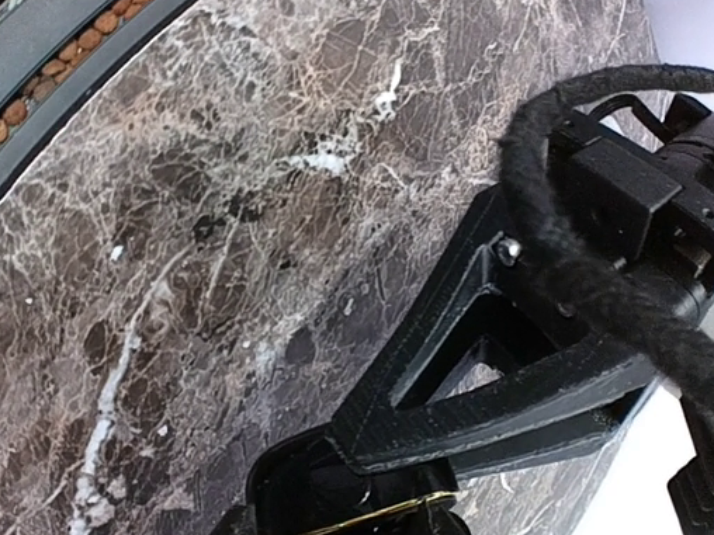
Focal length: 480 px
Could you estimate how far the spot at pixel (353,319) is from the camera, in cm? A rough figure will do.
About 22 cm from the camera.
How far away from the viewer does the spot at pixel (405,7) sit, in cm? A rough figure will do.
It's 20 cm away.
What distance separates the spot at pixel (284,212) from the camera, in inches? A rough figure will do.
Roughly 7 in.
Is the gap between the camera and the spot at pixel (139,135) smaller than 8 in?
Yep
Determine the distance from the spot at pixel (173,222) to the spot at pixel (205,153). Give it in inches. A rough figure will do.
Somewhere around 1 in.
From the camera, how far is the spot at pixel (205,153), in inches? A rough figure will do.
6 in.
